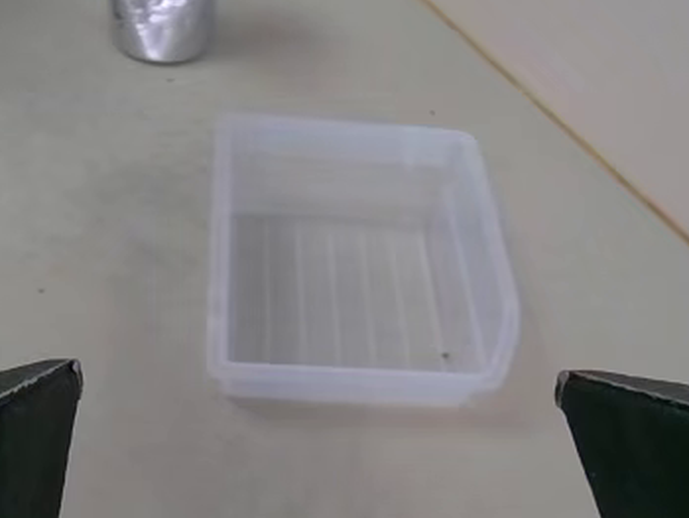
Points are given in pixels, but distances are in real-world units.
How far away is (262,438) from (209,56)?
0.209 meters

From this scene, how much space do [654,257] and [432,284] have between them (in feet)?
0.337

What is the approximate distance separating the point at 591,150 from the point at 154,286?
0.223 metres

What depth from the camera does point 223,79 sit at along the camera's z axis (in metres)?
0.371

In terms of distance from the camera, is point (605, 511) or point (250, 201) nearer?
point (605, 511)

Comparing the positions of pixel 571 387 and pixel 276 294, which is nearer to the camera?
pixel 571 387

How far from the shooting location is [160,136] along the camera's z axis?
336 millimetres

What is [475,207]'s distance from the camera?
31.2cm

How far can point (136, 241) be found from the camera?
11.60 inches

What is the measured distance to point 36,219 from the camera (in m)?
0.292

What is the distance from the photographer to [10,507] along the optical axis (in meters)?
0.071

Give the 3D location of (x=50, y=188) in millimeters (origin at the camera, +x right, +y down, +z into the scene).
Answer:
(-118, -29, 304)

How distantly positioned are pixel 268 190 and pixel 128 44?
0.109m

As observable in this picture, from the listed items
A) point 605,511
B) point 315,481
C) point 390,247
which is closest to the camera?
point 605,511

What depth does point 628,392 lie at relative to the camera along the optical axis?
3.56 inches

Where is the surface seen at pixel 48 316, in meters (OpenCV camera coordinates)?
(-0.104, 0.020, 0.263)

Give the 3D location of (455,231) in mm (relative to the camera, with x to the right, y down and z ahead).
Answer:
(43, -11, 318)

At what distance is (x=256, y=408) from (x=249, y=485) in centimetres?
2.9

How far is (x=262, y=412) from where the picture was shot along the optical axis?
255 mm

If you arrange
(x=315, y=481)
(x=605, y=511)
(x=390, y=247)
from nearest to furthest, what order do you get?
(x=605, y=511), (x=315, y=481), (x=390, y=247)

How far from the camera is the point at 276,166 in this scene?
12.77 inches

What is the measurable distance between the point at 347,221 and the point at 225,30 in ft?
0.451
